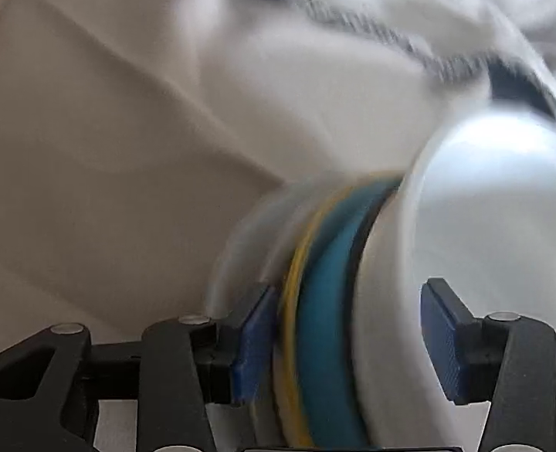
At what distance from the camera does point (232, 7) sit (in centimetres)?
32.0

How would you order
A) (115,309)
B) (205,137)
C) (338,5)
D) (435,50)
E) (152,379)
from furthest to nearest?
(435,50), (338,5), (205,137), (115,309), (152,379)

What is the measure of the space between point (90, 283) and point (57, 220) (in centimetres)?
3.0

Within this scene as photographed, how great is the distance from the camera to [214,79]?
29.3 cm

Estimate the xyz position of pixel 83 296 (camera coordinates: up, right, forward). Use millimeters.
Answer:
(-29, -77, 220)

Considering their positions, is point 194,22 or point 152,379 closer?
point 152,379

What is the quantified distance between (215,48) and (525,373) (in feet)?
0.860

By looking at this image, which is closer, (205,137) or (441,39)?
(205,137)

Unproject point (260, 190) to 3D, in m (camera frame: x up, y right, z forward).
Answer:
(0.017, -0.008, 0.277)

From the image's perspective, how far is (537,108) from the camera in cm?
45.3

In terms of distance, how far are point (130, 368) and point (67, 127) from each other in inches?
7.18

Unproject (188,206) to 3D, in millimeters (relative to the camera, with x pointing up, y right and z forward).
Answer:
(8, -40, 257)

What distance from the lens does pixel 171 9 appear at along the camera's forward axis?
0.295m

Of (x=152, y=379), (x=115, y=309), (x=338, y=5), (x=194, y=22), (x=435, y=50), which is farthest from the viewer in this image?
(x=435, y=50)

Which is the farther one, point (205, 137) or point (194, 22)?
point (194, 22)

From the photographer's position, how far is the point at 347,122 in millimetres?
332

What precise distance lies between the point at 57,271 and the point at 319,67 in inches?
7.84

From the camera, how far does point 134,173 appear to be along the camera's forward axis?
0.252 meters

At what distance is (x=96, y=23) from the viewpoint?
10.84 inches

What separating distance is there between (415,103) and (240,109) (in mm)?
138

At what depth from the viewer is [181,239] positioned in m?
0.249

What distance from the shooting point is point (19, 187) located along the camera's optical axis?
0.746 ft

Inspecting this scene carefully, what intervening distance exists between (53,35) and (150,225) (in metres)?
0.110
